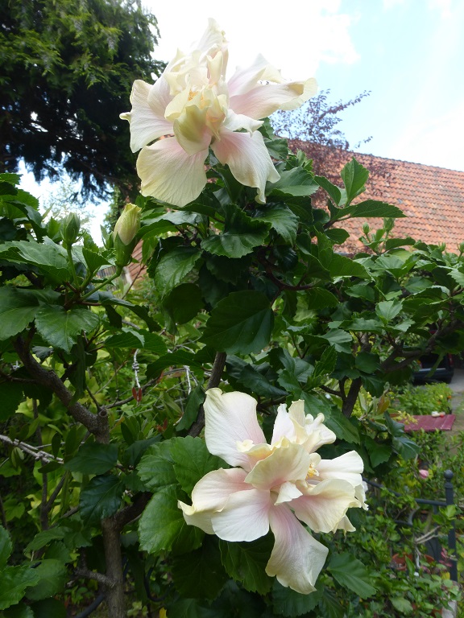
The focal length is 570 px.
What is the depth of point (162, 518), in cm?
40.8
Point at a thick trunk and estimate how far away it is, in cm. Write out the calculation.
Location: (113, 569)
Endpoints: (109, 517), (118, 617)
Apparent size = √((118 − 109)² + (617 − 517)²) = 100 px
Real size ≈ 9.8 cm
Distance from the camera = focal length × real size ÷ apparent size = 570 × 9.8 ÷ 100 = 55.9 cm
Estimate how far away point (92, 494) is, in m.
0.535
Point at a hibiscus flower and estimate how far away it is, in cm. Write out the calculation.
Location: (274, 485)
Endpoints: (209, 390), (324, 561)
Apparent size = √((324 − 209)² + (561 − 390)²) = 206 px
Real size ≈ 14.1 cm
Distance from the camera = focal length × real size ÷ apparent size = 570 × 14.1 ÷ 206 = 39.0 cm
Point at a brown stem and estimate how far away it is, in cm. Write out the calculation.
Location: (63, 393)
Endpoints: (14, 344), (109, 438)
Apparent size = √((109 − 14)² + (438 − 344)²) = 134 px
Real size ≈ 12.7 cm
Distance from the camera = focal length × real size ÷ apparent size = 570 × 12.7 ÷ 134 = 54.0 cm
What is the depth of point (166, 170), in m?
0.425
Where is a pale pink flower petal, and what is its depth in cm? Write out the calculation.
Location: (294, 552)
Endpoints: (279, 506), (307, 594)
Apparent size = √((307 − 279)² + (594 − 506)²) = 92 px
Real size ≈ 6.3 cm
Distance from the camera = focal length × real size ÷ apparent size = 570 × 6.3 ÷ 92 = 39.0 cm
